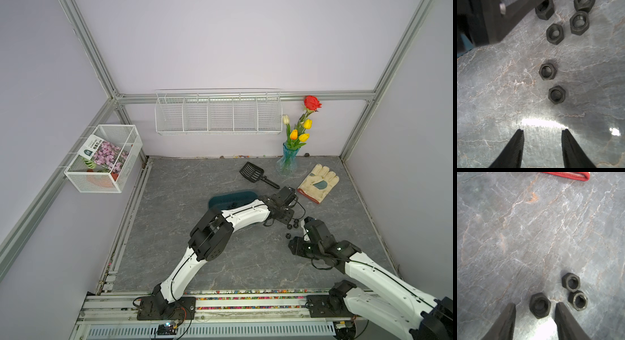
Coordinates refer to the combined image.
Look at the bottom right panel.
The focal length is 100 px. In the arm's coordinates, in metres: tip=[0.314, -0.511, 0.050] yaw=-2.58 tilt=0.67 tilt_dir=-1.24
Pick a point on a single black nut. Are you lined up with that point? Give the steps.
Single black nut: at (540, 305)
Spot straight below the gripper: (531, 300)
Offset right in the image ≈ 0.013 m
Offset up in the image ≈ -0.008 m
Image right, in the arm's axes = (cos(yaw), sin(yaw)) = (cos(-2.58), sin(-2.58)) = (-0.846, -0.533)
Image up, in the arm's axes = (-sin(yaw), cos(yaw)) = (0.533, -0.846)
Move = offset right × image right + offset up × image up = 0.013 × (-0.846, -0.533) + (-0.008) × (0.533, -0.846) = (-0.015, 0.000) m
Target = tip + move = (0.314, -0.511) + (-0.015, 0.000) = (0.299, -0.511) m
Distance to move = √((-0.015)² + 0.000²) = 0.015 m
Lined up (within 0.02 m)? 0.015 < 0.02, so yes
